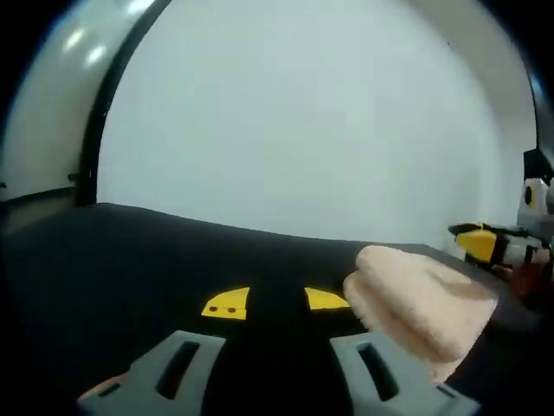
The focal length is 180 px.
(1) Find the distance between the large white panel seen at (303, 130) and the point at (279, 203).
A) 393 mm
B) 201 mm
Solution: B
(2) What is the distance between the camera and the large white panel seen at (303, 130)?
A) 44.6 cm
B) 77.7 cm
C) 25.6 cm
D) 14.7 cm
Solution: A
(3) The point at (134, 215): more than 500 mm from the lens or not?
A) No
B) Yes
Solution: A
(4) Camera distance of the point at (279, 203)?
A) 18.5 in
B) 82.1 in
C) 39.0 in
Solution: A
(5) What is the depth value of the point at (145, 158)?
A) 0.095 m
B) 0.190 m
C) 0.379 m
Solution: C
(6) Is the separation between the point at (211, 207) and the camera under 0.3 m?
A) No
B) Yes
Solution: A
